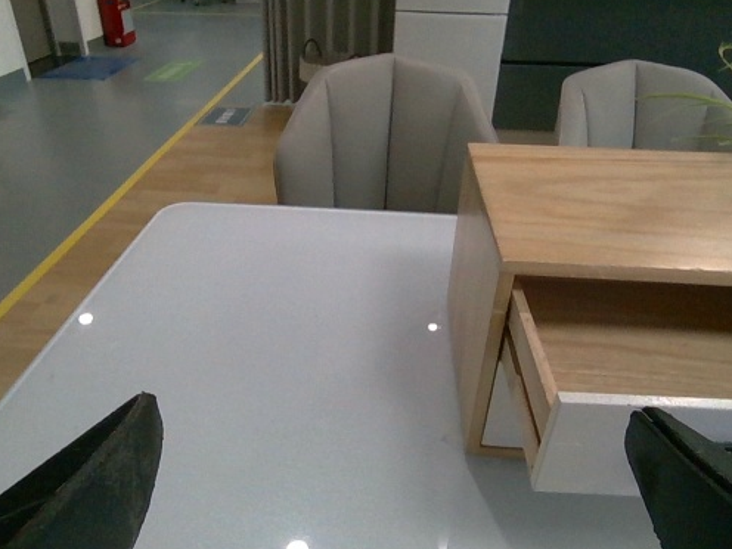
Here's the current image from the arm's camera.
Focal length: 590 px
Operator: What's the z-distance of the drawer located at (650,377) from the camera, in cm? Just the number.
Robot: 44.2
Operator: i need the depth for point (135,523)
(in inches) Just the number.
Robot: 3.5
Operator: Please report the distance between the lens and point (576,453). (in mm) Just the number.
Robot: 349
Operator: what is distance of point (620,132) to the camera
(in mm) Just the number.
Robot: 1283
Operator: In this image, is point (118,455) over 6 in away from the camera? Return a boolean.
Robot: false
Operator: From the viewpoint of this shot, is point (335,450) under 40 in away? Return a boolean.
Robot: true
